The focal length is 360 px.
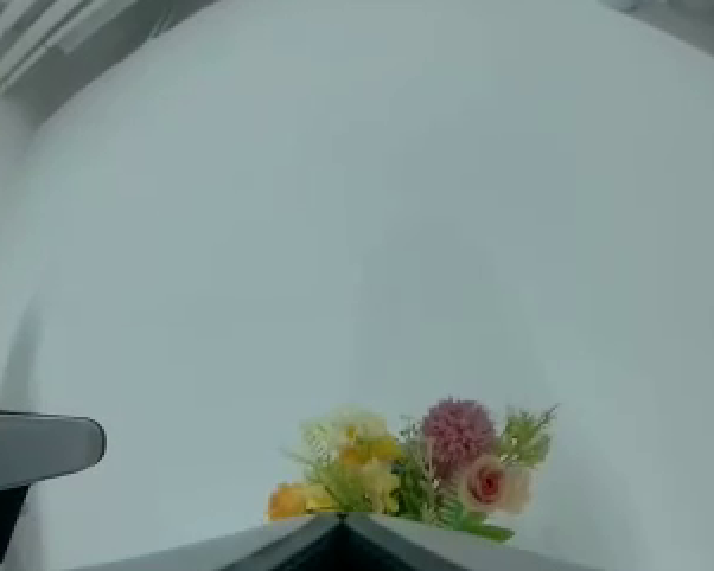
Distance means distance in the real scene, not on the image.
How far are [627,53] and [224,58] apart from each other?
103.1 cm

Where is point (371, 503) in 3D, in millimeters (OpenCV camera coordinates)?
(12, 176, 258)

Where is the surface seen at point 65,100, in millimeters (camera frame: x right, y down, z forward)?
(-1495, -1009, 1474)

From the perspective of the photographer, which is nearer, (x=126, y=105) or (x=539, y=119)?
(x=539, y=119)

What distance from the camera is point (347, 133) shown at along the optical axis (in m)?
0.693

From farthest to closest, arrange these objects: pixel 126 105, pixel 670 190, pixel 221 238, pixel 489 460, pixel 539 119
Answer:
pixel 126 105 > pixel 221 238 > pixel 539 119 > pixel 670 190 > pixel 489 460

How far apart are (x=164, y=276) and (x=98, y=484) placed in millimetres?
505

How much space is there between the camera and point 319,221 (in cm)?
64.4

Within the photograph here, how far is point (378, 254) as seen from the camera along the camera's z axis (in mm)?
583

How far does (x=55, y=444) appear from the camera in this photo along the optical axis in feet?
0.413

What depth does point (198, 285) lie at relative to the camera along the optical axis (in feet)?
2.270

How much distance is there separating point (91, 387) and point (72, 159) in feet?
3.184

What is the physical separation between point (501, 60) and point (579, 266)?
17.89 inches

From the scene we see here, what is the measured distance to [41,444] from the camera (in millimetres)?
120

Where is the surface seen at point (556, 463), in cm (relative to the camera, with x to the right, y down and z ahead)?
(26.9, 23.1, 40.7)

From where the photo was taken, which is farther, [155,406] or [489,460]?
[155,406]

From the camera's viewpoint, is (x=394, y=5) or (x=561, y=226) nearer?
(x=561, y=226)

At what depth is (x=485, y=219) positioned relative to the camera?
1.792ft

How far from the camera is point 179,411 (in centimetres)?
60.9

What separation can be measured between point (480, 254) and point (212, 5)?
1423 millimetres

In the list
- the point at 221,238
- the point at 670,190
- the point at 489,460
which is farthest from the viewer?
the point at 221,238

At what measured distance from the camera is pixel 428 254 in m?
0.556

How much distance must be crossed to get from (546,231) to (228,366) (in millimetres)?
571
